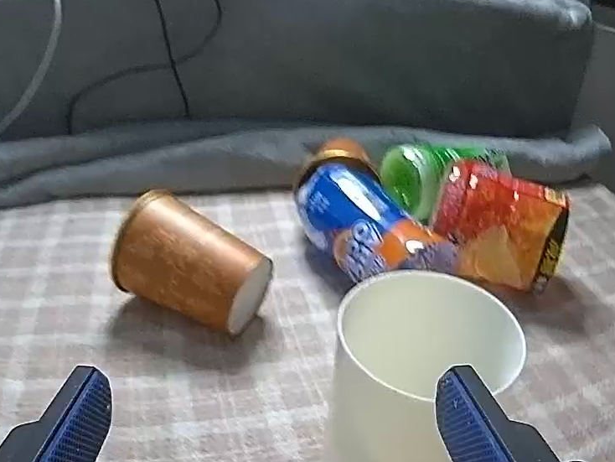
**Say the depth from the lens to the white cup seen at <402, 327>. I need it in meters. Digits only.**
0.223

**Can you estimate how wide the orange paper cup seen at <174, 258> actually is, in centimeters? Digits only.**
6.0

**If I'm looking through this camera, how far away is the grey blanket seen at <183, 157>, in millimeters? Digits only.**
458

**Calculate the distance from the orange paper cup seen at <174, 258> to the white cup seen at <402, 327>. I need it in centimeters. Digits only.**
14.1

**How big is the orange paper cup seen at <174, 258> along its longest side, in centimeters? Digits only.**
9.9

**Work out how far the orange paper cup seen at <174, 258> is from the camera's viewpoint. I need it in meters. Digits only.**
0.299

